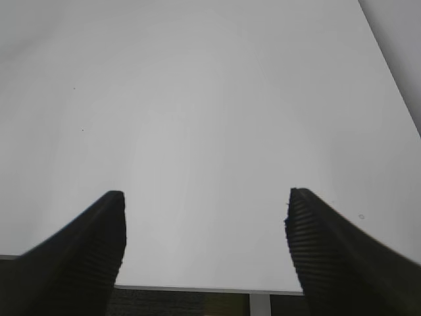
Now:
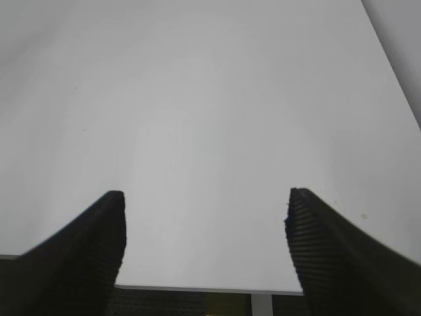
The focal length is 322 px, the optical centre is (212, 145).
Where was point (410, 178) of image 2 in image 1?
[408, 178]
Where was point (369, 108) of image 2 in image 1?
[367, 109]
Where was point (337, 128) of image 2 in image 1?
[335, 128]
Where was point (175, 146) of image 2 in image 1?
[174, 146]
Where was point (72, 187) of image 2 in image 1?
[71, 188]
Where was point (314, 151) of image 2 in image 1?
[312, 151]
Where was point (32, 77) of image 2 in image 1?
[30, 77]
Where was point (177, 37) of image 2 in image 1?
[175, 38]
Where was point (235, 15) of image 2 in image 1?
[234, 16]
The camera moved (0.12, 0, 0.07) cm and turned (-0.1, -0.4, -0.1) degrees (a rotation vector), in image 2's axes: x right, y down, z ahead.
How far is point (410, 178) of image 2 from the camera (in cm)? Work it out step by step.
Same point in image 1: (408, 178)
Lens distortion: small
Without the rotation = (408, 178) rotated by (0.1, 0.4, 0.1) degrees = (411, 178)
Parallax in x = 411 - 410 = 1 px, too small to triangulate
Depth by eye ≈ 41.4 cm
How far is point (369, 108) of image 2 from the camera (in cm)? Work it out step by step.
Same point in image 1: (367, 109)
Lens distortion: small
Without the rotation = (367, 109) rotated by (0.1, 0.4, 0.1) degrees = (370, 109)
Parallax in x = 370 - 369 = 1 px, too small to triangulate
Depth by eye ≈ 48.2 cm
